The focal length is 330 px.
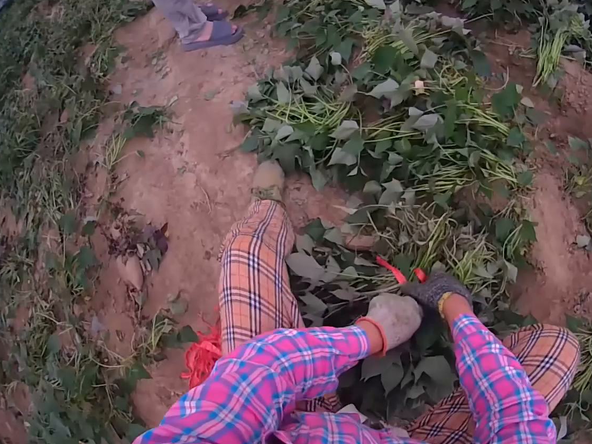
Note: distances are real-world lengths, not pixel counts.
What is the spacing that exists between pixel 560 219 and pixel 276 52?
1139 millimetres

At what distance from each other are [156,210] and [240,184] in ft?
0.89

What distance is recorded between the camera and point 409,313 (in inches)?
19.34

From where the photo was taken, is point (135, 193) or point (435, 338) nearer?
point (435, 338)

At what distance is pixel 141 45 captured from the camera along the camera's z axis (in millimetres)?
1286

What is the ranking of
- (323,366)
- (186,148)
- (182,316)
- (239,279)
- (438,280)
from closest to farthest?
(323,366) < (239,279) < (438,280) < (182,316) < (186,148)

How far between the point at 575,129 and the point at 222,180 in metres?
1.14

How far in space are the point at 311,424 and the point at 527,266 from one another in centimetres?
66.7

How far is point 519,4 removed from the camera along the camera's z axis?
0.71m

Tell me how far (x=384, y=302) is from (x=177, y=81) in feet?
3.67

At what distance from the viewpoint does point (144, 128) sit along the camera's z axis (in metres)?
1.04

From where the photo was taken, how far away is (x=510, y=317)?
0.65m

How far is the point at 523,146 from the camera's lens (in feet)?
2.10

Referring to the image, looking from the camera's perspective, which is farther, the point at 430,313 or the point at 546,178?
the point at 546,178

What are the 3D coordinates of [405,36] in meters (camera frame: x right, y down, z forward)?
(0.268, -0.499, 0.726)

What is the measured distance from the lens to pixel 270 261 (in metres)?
0.44

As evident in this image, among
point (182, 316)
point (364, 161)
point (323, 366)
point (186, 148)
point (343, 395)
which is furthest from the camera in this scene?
point (186, 148)

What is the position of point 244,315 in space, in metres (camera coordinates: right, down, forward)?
(-0.071, 0.121, 0.414)

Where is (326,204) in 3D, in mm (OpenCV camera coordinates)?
(83, -48, 876)

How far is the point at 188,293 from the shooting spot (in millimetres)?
818

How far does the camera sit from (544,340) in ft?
1.04

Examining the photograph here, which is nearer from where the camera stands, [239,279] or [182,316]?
[239,279]

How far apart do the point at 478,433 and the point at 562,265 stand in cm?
57.7
